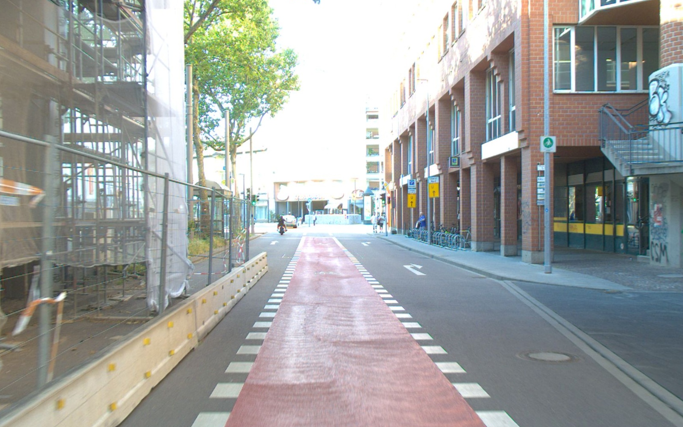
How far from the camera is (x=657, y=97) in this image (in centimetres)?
1918

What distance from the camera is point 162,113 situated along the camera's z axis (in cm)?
1109

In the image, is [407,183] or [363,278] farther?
[407,183]

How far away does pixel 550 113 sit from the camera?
18.6m

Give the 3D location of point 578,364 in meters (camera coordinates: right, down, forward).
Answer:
(2.59, 1.57, 7.43)

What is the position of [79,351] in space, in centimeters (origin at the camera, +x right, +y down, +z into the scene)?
(-310, 155, 814)

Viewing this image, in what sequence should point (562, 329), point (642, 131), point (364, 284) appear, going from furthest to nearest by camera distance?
point (642, 131), point (364, 284), point (562, 329)

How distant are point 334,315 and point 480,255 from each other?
50.7 feet

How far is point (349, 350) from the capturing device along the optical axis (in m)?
8.26

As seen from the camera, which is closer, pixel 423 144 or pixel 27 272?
pixel 27 272

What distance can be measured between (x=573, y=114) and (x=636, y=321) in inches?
521

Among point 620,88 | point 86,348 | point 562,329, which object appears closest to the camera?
point 86,348

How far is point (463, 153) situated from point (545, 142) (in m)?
14.7

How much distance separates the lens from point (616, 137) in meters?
22.2

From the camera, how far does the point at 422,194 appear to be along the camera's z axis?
44.5 metres

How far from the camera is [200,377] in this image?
6.81 metres

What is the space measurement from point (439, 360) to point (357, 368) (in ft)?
3.36

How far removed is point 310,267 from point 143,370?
1607 cm

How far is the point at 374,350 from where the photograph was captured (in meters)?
8.23

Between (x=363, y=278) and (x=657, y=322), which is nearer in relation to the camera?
(x=657, y=322)

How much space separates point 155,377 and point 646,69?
2107cm

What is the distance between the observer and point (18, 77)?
8.52 m

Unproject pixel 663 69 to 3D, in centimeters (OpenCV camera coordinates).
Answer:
(889, -380, 1881)
